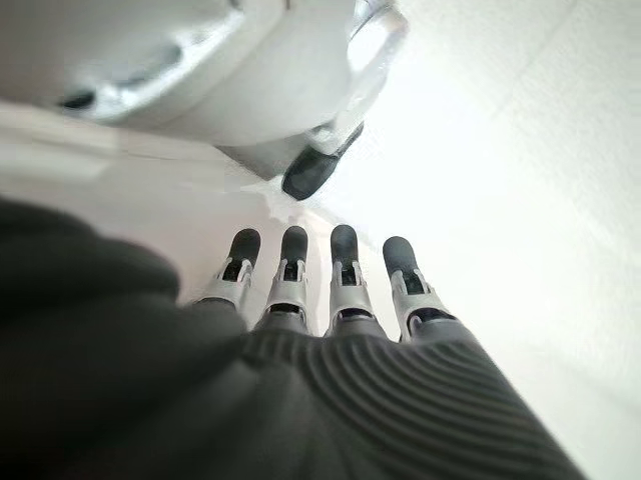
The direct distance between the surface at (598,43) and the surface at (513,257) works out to 35.5cm.
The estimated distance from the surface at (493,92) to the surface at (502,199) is 17.9cm.
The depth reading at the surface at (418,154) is 52.2cm.
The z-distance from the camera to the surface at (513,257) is 53.4cm.
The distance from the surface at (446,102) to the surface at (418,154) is 9.3cm.
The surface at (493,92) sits 49.4cm from the camera.
